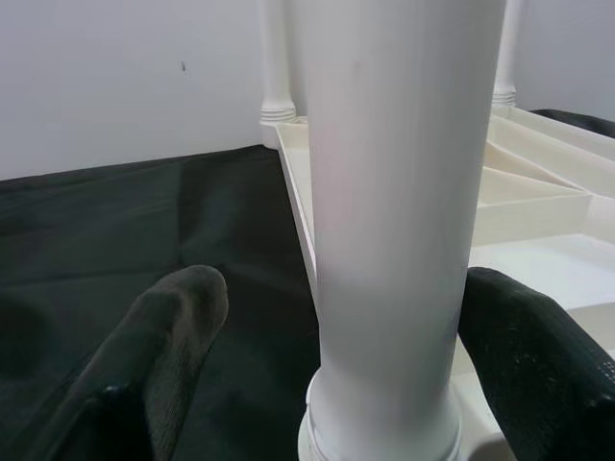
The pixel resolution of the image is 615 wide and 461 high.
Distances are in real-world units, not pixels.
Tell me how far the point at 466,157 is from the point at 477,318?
0.04 meters

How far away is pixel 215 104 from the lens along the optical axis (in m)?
0.51

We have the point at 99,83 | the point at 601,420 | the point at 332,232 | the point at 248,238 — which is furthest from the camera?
the point at 99,83

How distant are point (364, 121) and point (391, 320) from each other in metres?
0.04

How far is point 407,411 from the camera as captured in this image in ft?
0.29

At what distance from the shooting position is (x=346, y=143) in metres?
0.07

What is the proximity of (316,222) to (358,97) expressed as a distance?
28 millimetres

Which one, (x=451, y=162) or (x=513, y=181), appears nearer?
(x=451, y=162)

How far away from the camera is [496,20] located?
6.5cm

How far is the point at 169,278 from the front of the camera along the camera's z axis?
0.09 metres

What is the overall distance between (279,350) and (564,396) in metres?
0.14

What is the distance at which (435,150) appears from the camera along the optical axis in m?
0.07

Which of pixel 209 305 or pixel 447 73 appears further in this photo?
pixel 209 305

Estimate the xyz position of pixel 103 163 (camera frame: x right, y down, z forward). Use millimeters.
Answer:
(-265, -87, 501)

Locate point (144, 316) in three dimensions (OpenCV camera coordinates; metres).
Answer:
(-0.030, 0.015, 0.070)

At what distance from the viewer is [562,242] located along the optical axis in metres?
0.26

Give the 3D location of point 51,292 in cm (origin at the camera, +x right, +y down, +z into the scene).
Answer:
(-16.0, 3.8, 24.2)

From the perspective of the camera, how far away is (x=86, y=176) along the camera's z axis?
452mm

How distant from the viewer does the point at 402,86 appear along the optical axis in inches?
2.44

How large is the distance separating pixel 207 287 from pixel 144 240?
0.23 meters

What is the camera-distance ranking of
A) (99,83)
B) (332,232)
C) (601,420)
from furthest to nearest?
(99,83) → (332,232) → (601,420)

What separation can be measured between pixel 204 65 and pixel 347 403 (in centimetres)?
49.2
